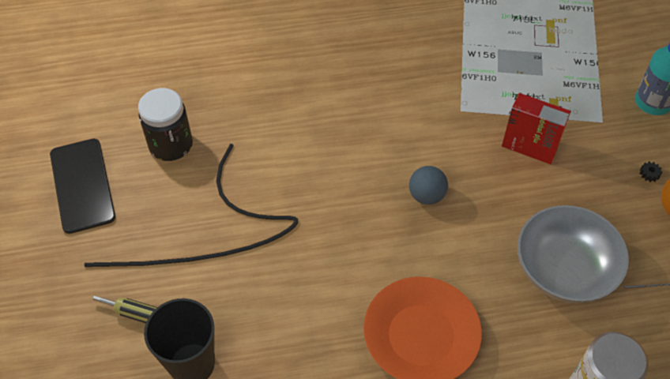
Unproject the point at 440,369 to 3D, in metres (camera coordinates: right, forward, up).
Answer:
(0.129, 1.053, -0.221)

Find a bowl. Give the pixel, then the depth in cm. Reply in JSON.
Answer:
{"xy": [572, 254], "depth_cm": 114.9}

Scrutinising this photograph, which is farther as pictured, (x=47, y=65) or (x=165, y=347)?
(x=47, y=65)

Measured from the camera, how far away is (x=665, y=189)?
116.0 cm

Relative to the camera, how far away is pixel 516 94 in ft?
4.288

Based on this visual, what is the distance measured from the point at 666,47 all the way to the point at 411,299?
1.686 feet

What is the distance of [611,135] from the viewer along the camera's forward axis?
1264 mm

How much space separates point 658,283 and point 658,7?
1.693 ft

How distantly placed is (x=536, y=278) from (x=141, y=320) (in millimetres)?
510

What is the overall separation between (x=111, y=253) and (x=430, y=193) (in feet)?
1.433

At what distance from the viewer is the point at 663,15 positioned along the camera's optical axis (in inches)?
55.03

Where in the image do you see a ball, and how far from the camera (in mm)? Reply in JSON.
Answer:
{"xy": [428, 185], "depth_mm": 1157}

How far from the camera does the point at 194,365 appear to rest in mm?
985

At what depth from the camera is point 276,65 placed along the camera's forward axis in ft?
4.402

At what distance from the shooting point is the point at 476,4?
4.635 ft

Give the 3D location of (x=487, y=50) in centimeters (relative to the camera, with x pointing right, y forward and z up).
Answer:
(24.1, 135.6, 21.8)

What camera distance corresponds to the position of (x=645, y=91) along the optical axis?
4.141 feet

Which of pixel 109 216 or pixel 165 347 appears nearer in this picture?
pixel 165 347

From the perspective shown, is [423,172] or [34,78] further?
[34,78]
